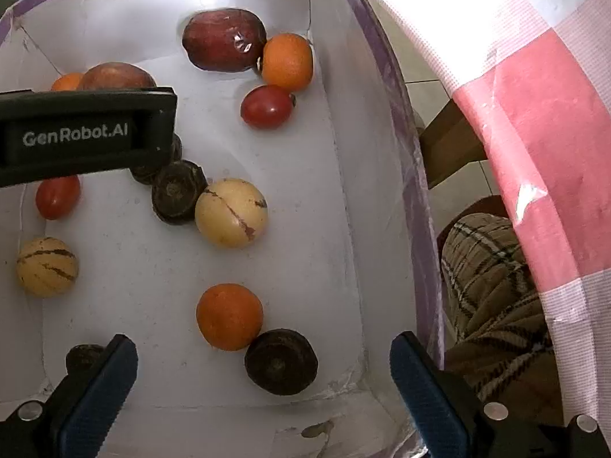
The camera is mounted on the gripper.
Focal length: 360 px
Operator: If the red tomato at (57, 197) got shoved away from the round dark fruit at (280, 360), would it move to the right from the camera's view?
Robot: no
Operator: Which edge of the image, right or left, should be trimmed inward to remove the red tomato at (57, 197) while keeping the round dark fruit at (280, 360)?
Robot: left
